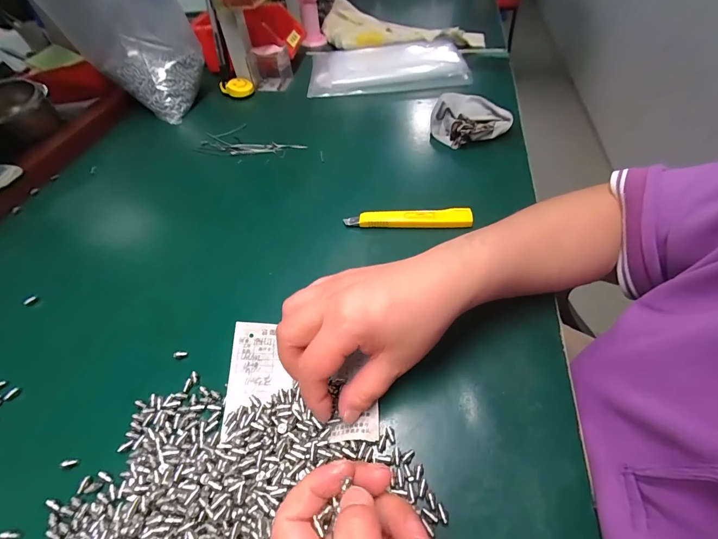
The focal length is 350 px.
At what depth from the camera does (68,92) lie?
57.9 centimetres

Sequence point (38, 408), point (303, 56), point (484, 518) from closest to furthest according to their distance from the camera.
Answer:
1. point (484, 518)
2. point (38, 408)
3. point (303, 56)

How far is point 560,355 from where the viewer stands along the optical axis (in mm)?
261

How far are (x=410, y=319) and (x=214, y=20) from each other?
1.994 feet

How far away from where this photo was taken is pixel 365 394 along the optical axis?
0.223m

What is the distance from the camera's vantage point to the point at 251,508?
20.2 cm

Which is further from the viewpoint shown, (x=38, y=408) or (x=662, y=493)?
(x=38, y=408)

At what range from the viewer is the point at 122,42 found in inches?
20.64

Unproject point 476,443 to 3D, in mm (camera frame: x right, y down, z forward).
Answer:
(77, 114, 227)

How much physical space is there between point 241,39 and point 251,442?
0.618 meters

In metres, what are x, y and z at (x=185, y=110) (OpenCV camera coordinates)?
(-0.284, -0.260, 0.568)

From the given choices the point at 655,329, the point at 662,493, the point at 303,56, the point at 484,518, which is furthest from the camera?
the point at 303,56

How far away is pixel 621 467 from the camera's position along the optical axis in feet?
0.652

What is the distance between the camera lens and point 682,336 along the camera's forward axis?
0.683 feet

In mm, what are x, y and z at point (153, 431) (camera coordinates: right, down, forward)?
(-143, 113, 242)

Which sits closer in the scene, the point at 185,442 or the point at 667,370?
the point at 667,370

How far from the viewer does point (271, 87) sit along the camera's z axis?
2.017 feet

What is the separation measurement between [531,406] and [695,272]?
5.33 inches

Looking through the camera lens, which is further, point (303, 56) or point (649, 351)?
point (303, 56)

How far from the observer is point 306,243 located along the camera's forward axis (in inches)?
23.56

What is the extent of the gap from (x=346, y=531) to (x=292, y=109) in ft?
1.886

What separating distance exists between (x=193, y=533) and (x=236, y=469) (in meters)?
0.036

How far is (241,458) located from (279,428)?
0.029 meters
